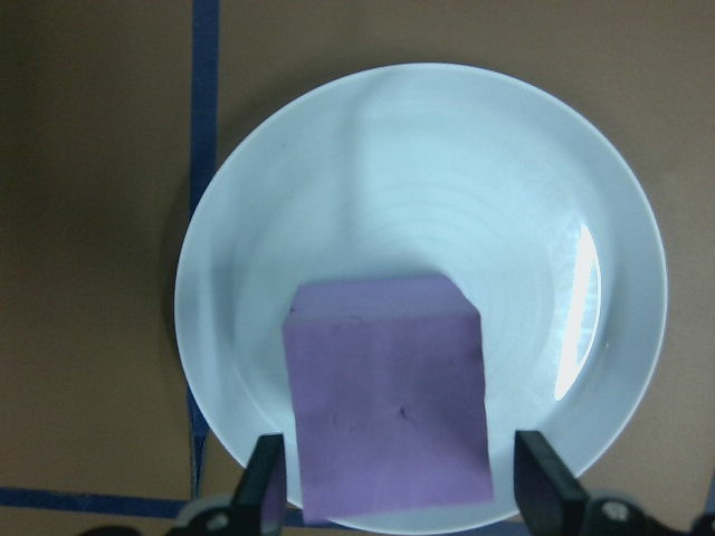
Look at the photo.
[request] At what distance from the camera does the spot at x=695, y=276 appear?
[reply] 22.4 cm
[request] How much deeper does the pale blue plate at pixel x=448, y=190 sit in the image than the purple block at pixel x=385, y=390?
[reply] 5.0 cm
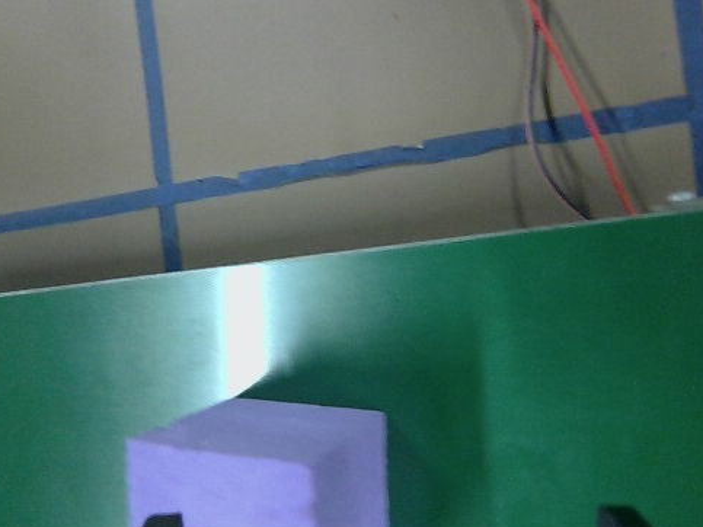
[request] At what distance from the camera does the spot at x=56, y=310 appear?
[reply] 26.9 cm
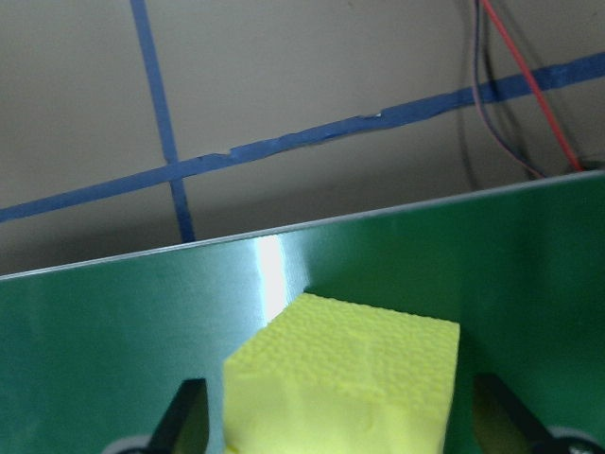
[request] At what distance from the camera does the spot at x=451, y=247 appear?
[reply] 14.9 cm
